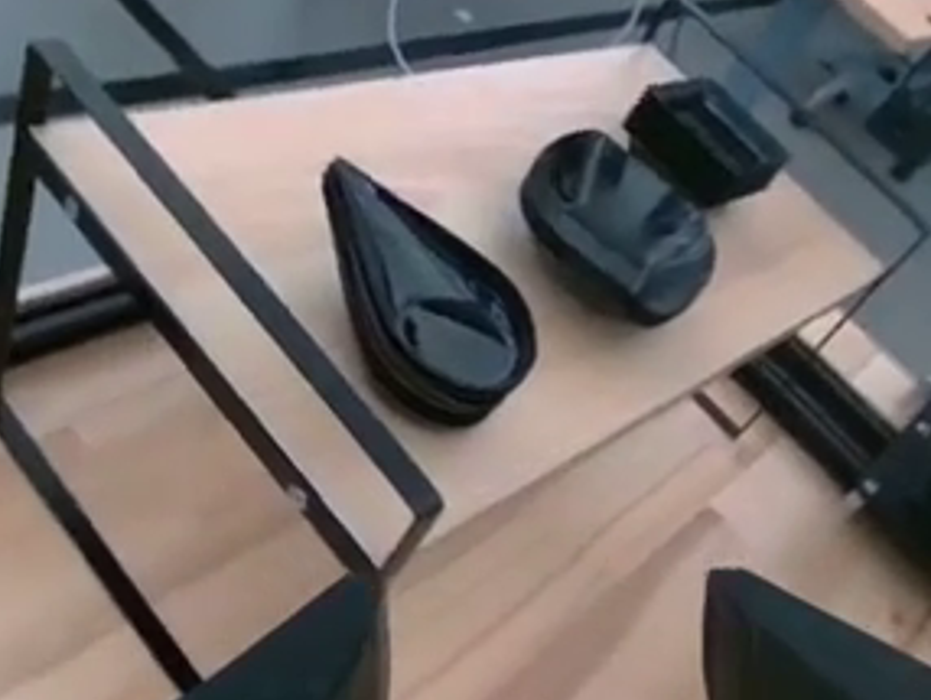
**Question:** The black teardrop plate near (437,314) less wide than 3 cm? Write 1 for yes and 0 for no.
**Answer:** 0

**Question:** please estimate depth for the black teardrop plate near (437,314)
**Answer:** Approx. 33.9 cm.

